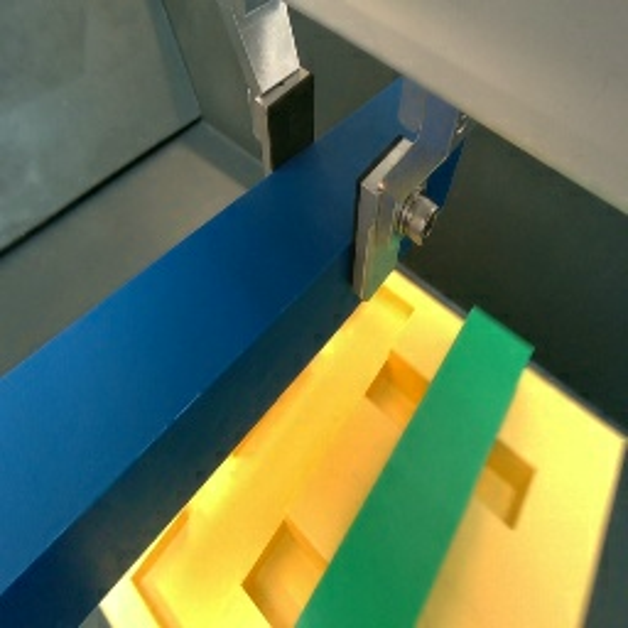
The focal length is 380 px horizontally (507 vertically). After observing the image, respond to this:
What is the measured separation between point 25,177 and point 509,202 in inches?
16.95

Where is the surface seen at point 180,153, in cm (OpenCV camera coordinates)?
(-14.5, -13.8, 43.7)

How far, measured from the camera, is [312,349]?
135 millimetres

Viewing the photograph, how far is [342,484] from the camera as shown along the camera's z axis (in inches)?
8.10

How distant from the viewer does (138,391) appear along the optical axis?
9.1 cm

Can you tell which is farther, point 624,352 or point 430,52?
point 624,352

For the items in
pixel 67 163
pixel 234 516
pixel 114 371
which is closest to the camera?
pixel 114 371

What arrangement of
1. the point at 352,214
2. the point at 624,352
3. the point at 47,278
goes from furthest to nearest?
the point at 47,278 > the point at 624,352 > the point at 352,214

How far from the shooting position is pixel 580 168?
0.187 ft

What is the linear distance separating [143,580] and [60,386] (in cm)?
13.2

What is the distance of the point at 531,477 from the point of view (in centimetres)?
21.2

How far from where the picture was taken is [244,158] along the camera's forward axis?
0.434 metres

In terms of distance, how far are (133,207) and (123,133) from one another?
0.245 ft

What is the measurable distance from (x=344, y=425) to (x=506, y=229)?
0.572 feet

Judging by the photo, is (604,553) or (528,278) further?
(528,278)

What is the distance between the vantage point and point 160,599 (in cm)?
18.5

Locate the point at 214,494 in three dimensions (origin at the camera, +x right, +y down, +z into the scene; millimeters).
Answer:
(-51, 75, 210)

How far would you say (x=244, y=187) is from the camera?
40.9 centimetres

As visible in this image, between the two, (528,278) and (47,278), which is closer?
(528,278)

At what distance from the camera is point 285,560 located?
20.9cm

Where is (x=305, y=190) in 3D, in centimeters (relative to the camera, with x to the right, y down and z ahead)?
(-0.1, -3.2, 13.1)

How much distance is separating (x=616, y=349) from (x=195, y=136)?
437 millimetres
